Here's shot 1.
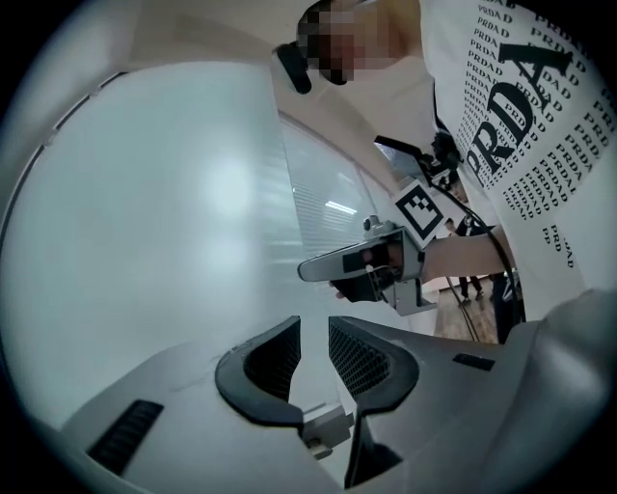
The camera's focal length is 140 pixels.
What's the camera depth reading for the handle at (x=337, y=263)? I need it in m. 0.146
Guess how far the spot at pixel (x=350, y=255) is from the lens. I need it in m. 0.145
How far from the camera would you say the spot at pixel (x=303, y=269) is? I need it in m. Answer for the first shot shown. 0.151
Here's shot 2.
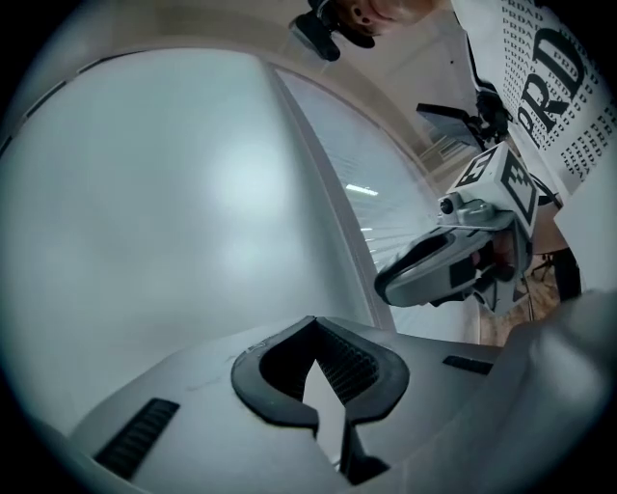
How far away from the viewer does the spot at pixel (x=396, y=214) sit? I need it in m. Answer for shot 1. 0.138
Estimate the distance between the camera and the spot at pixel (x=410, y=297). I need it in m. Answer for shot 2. 0.088
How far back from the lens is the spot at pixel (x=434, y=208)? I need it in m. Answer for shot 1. 0.133
